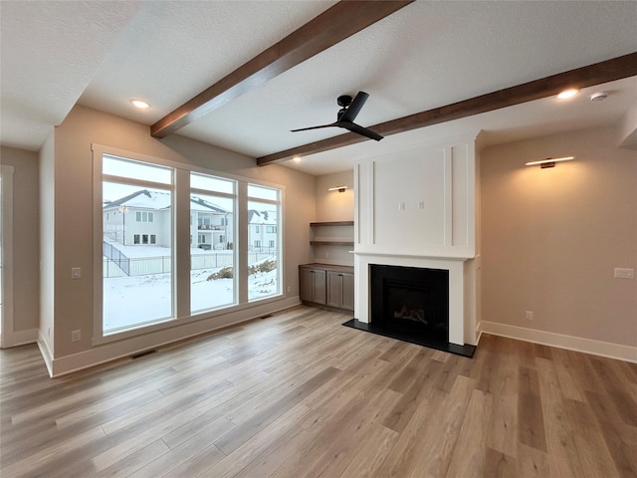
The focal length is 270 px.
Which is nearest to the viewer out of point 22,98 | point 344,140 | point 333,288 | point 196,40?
point 196,40

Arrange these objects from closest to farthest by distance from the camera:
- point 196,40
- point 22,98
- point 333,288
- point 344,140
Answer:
1. point 196,40
2. point 22,98
3. point 344,140
4. point 333,288

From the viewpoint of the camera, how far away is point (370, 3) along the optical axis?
1.50 meters

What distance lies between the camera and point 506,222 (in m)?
4.04

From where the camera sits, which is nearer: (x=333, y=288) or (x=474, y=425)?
(x=474, y=425)

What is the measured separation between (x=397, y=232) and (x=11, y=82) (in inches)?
175

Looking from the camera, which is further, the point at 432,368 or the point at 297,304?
the point at 297,304

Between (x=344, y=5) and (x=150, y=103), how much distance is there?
2.41m

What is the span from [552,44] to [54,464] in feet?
15.1

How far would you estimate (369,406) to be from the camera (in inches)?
93.0

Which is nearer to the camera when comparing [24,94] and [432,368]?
[24,94]

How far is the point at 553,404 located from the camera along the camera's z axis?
7.80 feet

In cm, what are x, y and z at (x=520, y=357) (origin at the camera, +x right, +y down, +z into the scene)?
(254, 148, 335)

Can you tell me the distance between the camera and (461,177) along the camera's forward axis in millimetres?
3693

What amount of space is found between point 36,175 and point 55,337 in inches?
98.3

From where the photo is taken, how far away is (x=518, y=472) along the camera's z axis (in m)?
1.70

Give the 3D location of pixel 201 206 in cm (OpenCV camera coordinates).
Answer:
(-187, -52, 425)

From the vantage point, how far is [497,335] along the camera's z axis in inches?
162

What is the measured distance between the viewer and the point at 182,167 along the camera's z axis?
3.93 m

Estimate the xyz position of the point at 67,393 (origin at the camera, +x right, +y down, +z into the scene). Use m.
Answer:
(-2.40, 1.48, 2.54)

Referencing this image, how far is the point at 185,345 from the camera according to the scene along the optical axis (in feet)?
12.1

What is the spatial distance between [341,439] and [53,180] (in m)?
3.87

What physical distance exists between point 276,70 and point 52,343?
3.71 metres
